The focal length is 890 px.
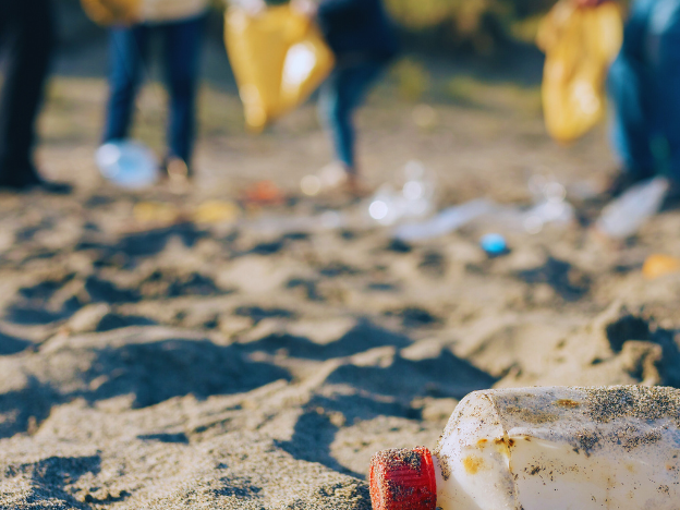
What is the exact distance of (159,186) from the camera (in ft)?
12.9

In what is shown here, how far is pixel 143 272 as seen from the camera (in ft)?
7.80

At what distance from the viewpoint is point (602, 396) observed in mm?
1118

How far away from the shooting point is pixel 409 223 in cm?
326

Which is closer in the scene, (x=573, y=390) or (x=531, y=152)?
(x=573, y=390)

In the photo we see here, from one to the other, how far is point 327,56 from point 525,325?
2.31m

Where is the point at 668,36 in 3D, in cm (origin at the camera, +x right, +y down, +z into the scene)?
(129, -86, 336)

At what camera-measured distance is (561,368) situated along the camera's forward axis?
64.3 inches

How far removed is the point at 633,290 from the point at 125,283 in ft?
4.35

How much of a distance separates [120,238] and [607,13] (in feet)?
6.98

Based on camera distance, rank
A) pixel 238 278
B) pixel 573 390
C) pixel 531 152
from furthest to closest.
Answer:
pixel 531 152 > pixel 238 278 > pixel 573 390

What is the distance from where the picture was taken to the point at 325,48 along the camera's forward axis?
3.90m

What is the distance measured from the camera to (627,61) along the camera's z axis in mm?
3662

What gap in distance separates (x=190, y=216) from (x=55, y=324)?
127 cm

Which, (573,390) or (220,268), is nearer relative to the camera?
(573,390)

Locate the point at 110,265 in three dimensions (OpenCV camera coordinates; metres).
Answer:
(-0.62, 0.02, 2.49)

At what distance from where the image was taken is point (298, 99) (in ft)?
12.7

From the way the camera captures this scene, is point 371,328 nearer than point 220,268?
Yes

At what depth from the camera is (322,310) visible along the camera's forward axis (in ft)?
7.08

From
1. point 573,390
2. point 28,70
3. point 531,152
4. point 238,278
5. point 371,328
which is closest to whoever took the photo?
point 573,390

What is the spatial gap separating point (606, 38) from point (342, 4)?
1165 mm

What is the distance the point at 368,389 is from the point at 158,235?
1416 millimetres

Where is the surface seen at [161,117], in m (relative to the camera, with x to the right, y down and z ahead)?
(-1.24, -0.97, 6.33)
